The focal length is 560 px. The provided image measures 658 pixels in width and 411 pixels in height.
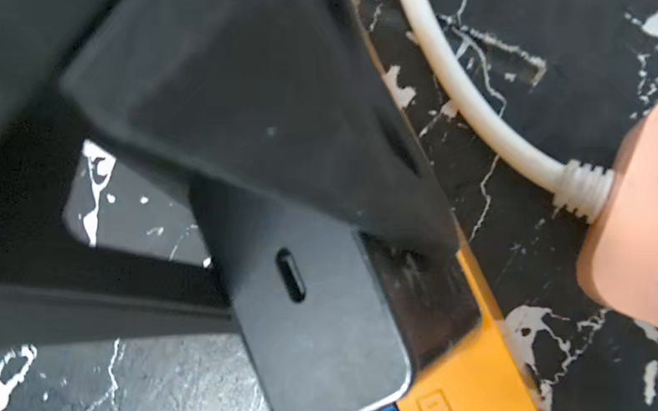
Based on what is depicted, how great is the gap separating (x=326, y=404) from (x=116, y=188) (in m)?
0.14

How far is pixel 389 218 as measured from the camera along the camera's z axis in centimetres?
8.4

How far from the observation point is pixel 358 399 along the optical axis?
0.283 feet

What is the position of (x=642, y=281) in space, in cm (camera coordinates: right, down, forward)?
(7.0, 1.6, 11.9)

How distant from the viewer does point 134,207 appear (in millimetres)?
201

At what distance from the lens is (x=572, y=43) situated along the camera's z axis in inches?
6.25

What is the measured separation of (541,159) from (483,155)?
0.02m

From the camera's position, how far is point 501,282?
15.8 centimetres

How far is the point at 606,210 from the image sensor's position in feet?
0.42

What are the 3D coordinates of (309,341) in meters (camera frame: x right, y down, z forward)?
(-0.003, 0.021, 0.092)

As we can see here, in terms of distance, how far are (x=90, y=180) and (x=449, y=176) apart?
12.7cm

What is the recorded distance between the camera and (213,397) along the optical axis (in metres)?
0.18

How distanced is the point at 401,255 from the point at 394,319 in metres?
0.02

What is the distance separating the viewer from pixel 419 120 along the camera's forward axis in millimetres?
171

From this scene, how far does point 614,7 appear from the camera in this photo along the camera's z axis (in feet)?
0.51

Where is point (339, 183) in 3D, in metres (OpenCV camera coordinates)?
(0.002, -0.002, 0.069)
